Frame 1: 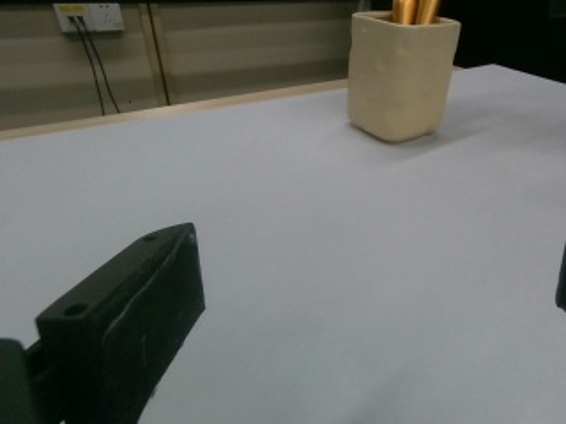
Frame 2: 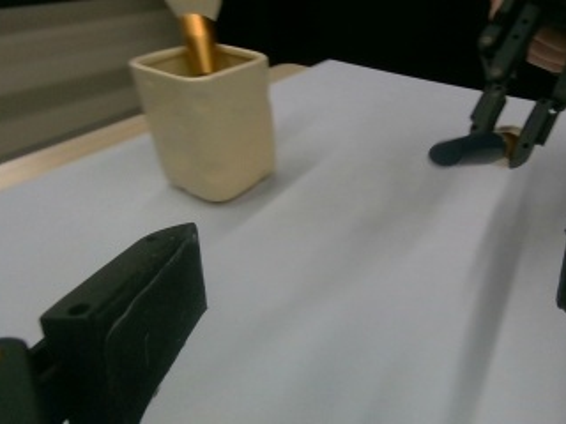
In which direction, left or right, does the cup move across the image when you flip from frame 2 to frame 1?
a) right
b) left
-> a
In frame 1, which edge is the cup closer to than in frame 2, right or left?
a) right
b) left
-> a
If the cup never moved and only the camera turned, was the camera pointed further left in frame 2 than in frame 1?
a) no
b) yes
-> a
